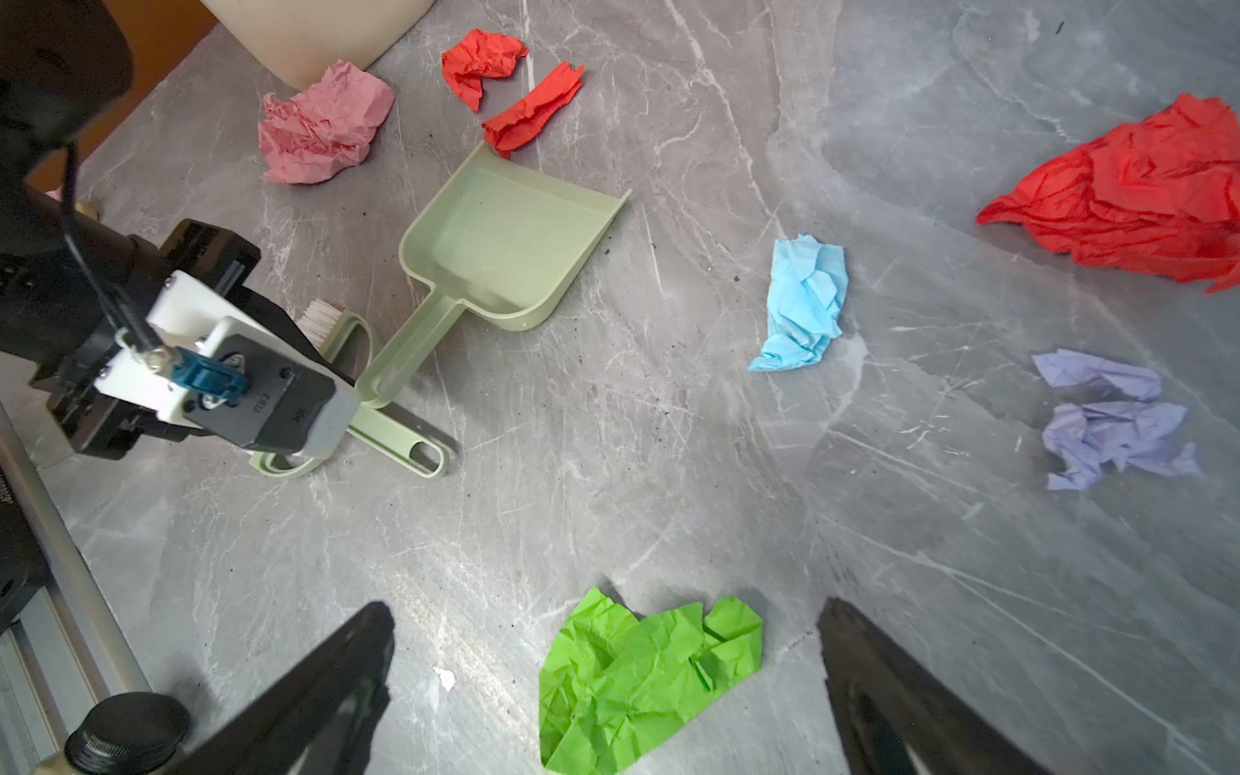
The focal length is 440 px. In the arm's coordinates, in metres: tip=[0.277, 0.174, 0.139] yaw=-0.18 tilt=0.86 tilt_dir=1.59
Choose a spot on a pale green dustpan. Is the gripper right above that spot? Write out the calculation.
Pale green dustpan: pixel (501, 240)
Going straight down, the gripper lands at: (658, 584)
Error right in the image ≈ -0.098 m
Error up in the image ≈ 0.203 m
Image right, in the arm's axes = (cos(yaw), sin(yaw)) = (cos(-0.18), sin(-0.18)) = (0.984, -0.179)
Image up, in the arm's axes = (-sin(yaw), cos(yaw)) = (0.179, 0.984)
Move = error right * image right + error up * image up = -0.098 * (0.984, -0.179) + 0.203 * (0.179, 0.984) = (-0.060, 0.217) m
New position = tip + move = (0.277, 0.174) + (-0.060, 0.217) = (0.217, 0.391) m
Length of the move = sqrt((-0.060)^2 + 0.217^2) = 0.225 m
Lined up (within 0.02 m)? 0.225 >= 0.02, so no
